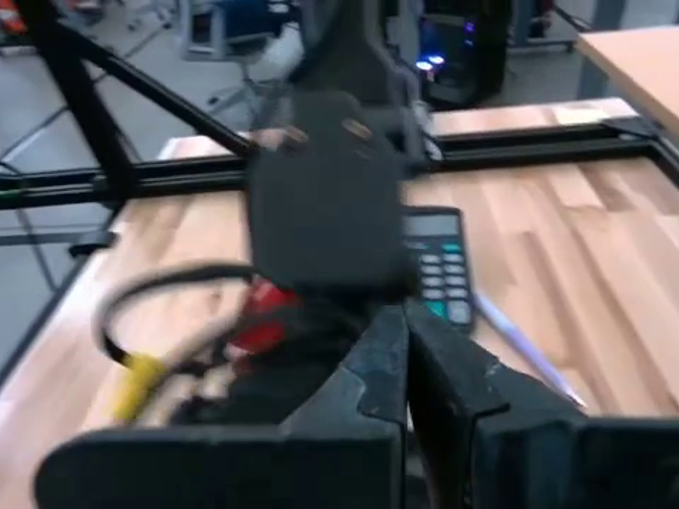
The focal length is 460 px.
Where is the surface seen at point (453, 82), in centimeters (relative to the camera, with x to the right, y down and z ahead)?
(69.1, -103.9, 275.8)

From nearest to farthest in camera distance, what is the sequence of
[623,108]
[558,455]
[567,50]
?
[558,455] → [623,108] → [567,50]

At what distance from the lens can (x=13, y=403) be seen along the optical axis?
43.0 cm

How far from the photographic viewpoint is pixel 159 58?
3.772 metres

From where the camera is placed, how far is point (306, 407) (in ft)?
0.206

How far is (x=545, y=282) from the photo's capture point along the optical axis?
0.451 meters

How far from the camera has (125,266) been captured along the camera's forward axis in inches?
22.20

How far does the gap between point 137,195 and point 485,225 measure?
491 millimetres

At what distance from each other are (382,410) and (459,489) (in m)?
0.019

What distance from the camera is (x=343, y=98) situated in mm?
174

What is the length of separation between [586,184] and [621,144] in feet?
0.295

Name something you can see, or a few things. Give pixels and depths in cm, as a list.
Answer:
- calculator (436,277): 44.4 cm

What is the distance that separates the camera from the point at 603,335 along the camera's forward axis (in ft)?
1.291

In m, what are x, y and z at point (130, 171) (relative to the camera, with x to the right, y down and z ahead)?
(-0.296, -0.117, 0.668)

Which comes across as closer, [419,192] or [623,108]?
[419,192]

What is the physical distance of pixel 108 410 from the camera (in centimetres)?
41.0

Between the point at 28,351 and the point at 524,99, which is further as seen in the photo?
the point at 524,99

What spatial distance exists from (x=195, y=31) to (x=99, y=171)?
82.17 inches
